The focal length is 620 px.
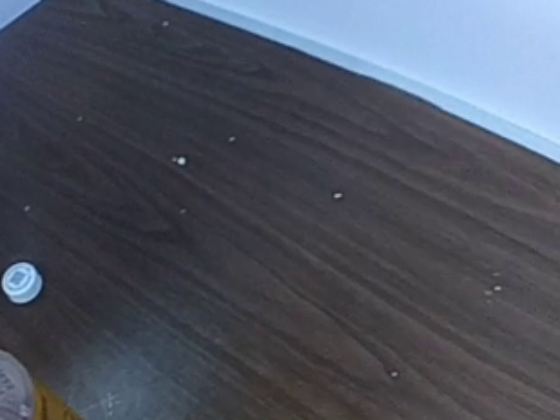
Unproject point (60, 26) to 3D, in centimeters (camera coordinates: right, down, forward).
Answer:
(-26.0, -21.6, 67.5)

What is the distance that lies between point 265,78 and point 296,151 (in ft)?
0.333

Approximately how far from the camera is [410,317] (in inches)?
16.17

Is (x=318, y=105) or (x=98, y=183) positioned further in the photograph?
(x=318, y=105)

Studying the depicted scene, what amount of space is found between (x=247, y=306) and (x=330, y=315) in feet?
0.192

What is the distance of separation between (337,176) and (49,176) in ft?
0.834

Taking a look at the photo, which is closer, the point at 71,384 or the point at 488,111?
the point at 71,384

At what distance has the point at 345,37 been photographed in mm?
585

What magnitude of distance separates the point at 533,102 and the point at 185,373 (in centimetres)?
36.0

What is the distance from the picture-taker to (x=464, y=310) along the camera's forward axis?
409mm

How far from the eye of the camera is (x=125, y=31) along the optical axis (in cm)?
65.2

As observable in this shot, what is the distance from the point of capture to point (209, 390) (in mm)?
392

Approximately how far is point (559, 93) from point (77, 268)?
1.360ft

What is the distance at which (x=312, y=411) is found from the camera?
14.80 inches

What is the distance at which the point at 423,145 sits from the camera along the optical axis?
50.7 centimetres

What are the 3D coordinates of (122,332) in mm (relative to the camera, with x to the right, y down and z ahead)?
(-113, 86, 423)

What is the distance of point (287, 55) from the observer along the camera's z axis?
0.595 metres

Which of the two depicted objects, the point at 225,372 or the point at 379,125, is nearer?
the point at 225,372

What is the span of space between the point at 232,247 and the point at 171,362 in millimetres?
101

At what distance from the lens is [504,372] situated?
1.243ft

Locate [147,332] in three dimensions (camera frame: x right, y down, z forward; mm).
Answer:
(-94, 86, 422)

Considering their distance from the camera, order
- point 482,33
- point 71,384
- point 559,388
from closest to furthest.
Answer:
point 559,388 → point 71,384 → point 482,33

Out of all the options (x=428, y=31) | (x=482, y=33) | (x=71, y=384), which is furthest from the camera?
(x=428, y=31)
